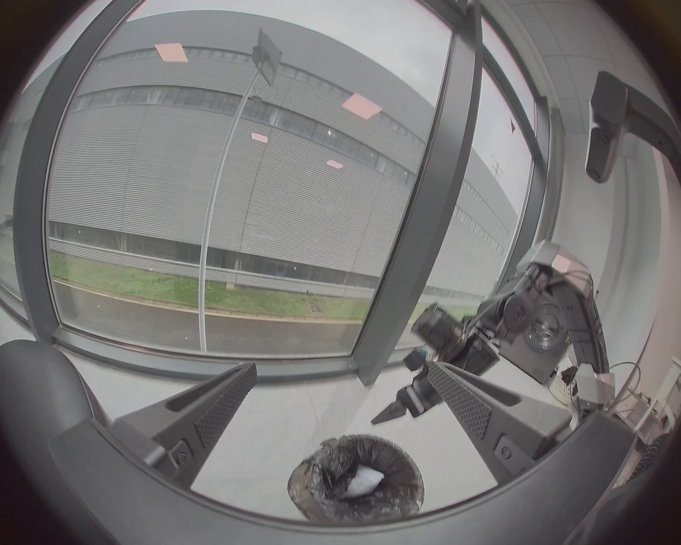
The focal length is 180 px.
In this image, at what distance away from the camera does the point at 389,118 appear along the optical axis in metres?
0.533

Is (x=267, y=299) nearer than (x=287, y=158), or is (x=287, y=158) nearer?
(x=287, y=158)

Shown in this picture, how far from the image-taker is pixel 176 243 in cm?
42.9

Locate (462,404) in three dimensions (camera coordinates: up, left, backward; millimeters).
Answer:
(-57, -53, -61)

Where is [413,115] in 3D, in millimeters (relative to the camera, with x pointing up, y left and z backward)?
(620, -286, -555)

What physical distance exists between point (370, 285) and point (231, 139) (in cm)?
71.1

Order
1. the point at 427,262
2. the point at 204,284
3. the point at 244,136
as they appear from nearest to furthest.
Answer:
the point at 244,136
the point at 204,284
the point at 427,262

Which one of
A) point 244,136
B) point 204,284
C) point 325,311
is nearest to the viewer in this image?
point 244,136

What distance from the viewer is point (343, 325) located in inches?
31.29

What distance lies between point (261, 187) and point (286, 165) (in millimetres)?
98

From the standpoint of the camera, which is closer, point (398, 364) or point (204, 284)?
point (204, 284)

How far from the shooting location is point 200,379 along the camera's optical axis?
0.508m

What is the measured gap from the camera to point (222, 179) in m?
0.430

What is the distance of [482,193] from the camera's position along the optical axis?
0.847 metres

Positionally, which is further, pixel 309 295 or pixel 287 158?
pixel 309 295

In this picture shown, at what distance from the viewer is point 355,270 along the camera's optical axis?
721 millimetres

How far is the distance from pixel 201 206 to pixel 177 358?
54.6 centimetres

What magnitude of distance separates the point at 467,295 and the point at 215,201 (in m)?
1.514

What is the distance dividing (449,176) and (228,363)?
1054 mm

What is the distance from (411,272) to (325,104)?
64.2 centimetres

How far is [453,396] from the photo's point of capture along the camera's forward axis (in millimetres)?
68

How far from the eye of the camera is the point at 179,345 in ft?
1.701

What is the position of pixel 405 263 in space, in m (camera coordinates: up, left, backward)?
(0.040, -0.247, -0.685)
